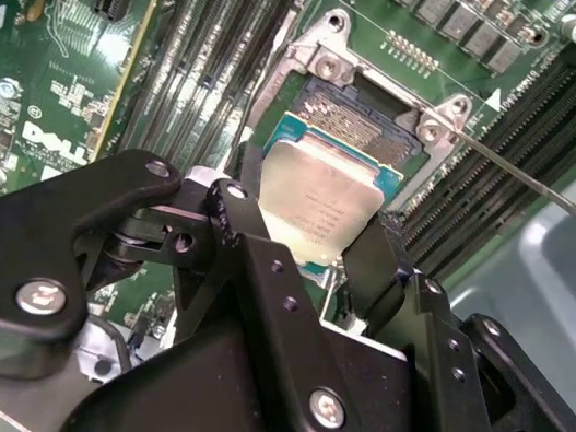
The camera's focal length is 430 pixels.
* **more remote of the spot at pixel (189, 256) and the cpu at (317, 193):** The cpu at (317, 193).
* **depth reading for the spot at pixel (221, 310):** 9.1 cm.
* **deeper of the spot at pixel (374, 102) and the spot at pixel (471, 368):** The spot at pixel (374, 102).
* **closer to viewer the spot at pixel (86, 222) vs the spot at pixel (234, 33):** The spot at pixel (86, 222).
